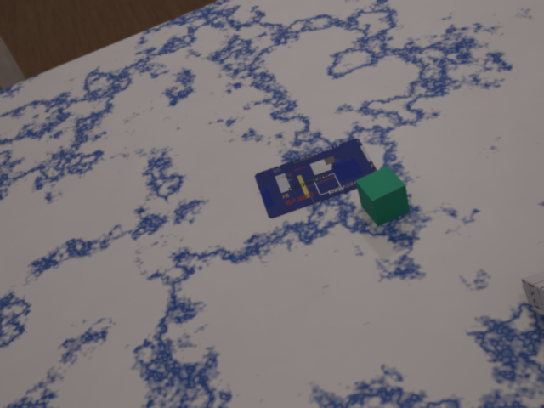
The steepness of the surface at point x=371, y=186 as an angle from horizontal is 0 deg.
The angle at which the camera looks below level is 41 deg.
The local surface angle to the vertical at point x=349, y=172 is 90 deg.
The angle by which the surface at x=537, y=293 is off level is 90 deg.
